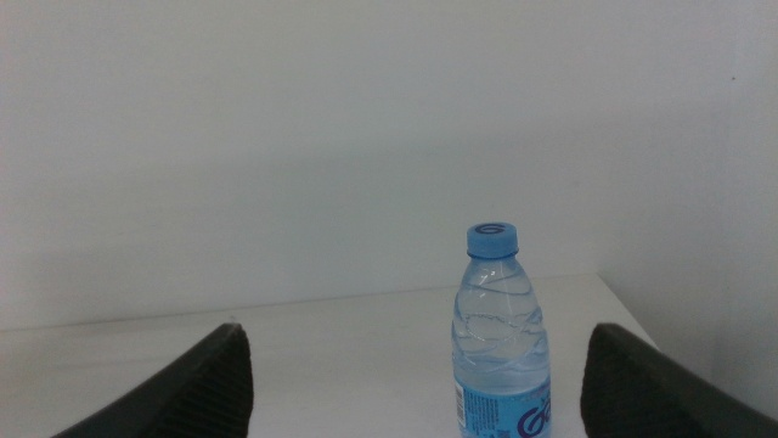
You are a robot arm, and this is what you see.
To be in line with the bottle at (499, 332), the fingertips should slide 6.5 cm right.
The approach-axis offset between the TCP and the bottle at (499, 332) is 20.5 cm.
